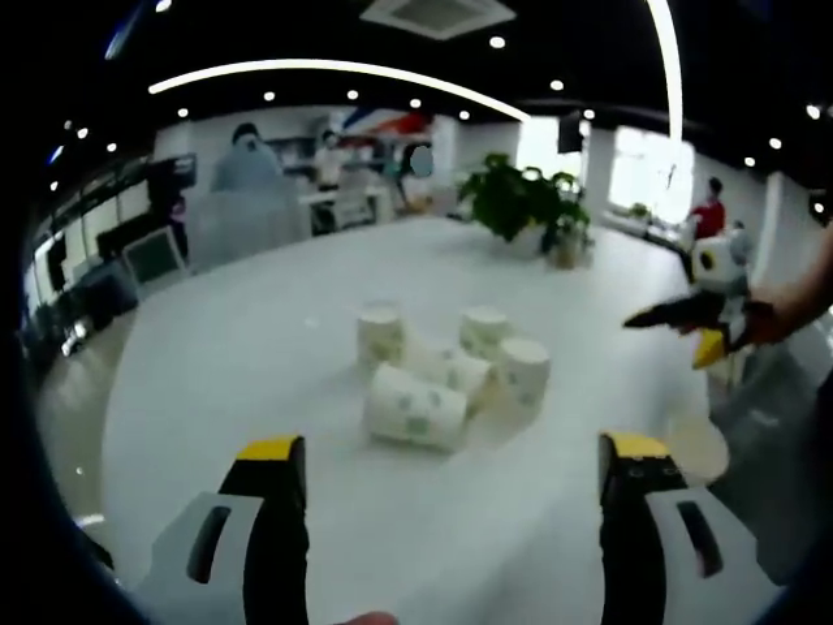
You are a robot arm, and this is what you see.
What size is the light paper cup at pixel (522,363) along its longest edge (centimeters)? about 7.2cm
camera to the light paper cup at pixel (522,363) distance pls
(in centimeters) about 23.9cm
